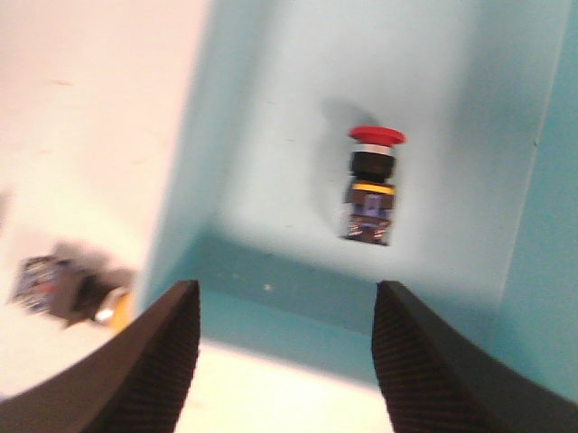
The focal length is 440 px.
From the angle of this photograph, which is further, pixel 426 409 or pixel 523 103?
pixel 523 103

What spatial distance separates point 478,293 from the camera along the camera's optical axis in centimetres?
31.9

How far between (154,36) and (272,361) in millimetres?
240

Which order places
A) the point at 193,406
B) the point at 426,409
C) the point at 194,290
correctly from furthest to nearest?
1. the point at 193,406
2. the point at 194,290
3. the point at 426,409

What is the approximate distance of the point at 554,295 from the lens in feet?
0.869

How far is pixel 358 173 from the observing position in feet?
0.954

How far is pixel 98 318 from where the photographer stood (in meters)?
0.289

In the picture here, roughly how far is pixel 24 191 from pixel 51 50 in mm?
103

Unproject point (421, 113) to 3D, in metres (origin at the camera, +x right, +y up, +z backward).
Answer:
(0.098, 0.067, -0.323)

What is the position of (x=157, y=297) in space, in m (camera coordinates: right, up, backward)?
(-0.070, -0.050, -0.245)

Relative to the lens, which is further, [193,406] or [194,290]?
[193,406]

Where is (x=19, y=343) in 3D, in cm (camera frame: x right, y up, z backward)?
(-18.8, -9.7, -31.7)

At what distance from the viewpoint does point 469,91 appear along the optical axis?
0.323 metres

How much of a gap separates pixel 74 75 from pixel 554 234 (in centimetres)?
34.1

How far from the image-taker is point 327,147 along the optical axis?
32.2cm

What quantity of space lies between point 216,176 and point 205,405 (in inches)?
6.44

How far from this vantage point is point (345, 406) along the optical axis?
32.0 cm

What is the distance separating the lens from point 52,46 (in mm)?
322

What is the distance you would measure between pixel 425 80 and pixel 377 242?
12.7cm

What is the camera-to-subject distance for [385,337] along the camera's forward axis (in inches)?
4.10

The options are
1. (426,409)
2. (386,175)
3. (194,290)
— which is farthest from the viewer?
(386,175)

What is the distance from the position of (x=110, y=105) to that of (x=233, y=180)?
104 millimetres

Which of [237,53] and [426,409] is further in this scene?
[237,53]
